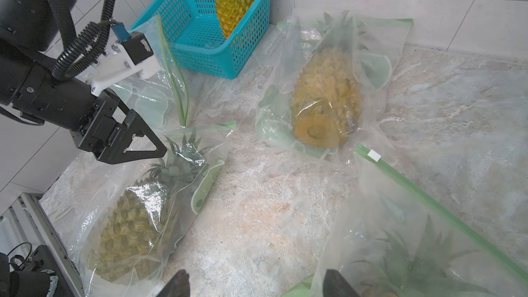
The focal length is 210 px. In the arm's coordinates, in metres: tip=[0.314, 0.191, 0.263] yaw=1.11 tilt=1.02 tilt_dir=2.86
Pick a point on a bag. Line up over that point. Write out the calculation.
Bag: at (324, 97)
Spot straight below the gripper: (304, 287)
Error right in the picture ~ 0.061 m
Error up in the picture ~ 0.213 m
Picture right, in the arm's axes = (cos(yaw), sin(yaw)) = (cos(1.11), sin(1.11)) = (0.445, 0.896)
Picture up, in the arm's axes = (-sin(yaw), cos(yaw)) = (-0.896, 0.445)
Move = error right * picture right + error up * picture up = 0.061 * (0.445, 0.896) + 0.213 * (-0.896, 0.445) = (-0.164, 0.149) m
Target = tip + move = (0.314, 0.191) + (-0.164, 0.149) = (0.150, 0.340) m
Length of the move = sqrt((-0.164)**2 + 0.149**2) = 0.222 m
Lined up to begin with (within 0.02 m)? 0.222 >= 0.02, so no
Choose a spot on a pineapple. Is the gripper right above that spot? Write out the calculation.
Pineapple: at (141, 226)
Spot straight below the gripper: (304, 287)
Error right in the picture ~ -0.226 m
Error up in the picture ~ 0.072 m
Picture right, in the arm's axes = (cos(yaw), sin(yaw)) = (cos(1.11), sin(1.11)) = (0.445, 0.896)
Picture up, in the arm's axes = (-sin(yaw), cos(yaw)) = (-0.896, 0.445)
Move = error right * picture right + error up * picture up = -0.226 * (0.445, 0.896) + 0.072 * (-0.896, 0.445) = (-0.165, -0.170) m
Target = tip + move = (0.314, 0.191) + (-0.165, -0.170) = (0.149, 0.021) m
Length of the move = sqrt((-0.165)**2 + (-0.170)**2) = 0.237 m
Lined up (within 0.02 m)? 0.237 >= 0.02, so no
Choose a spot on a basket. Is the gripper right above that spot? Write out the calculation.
Basket: at (209, 53)
Spot straight below the gripper: (304, 287)
Error right in the picture ~ -0.138 m
Error up in the picture ~ 0.384 m
Picture right, in the arm's axes = (cos(yaw), sin(yaw)) = (cos(1.11), sin(1.11)) = (0.445, 0.896)
Picture up, in the arm's axes = (-sin(yaw), cos(yaw)) = (-0.896, 0.445)
Move = error right * picture right + error up * picture up = -0.138 * (0.445, 0.896) + 0.384 * (-0.896, 0.445) = (-0.405, 0.047) m
Target = tip + move = (0.314, 0.191) + (-0.405, 0.047) = (-0.091, 0.238) m
Length of the move = sqrt((-0.405)**2 + 0.047**2) = 0.408 m
Lined up (within 0.02 m)? 0.408 >= 0.02, so no
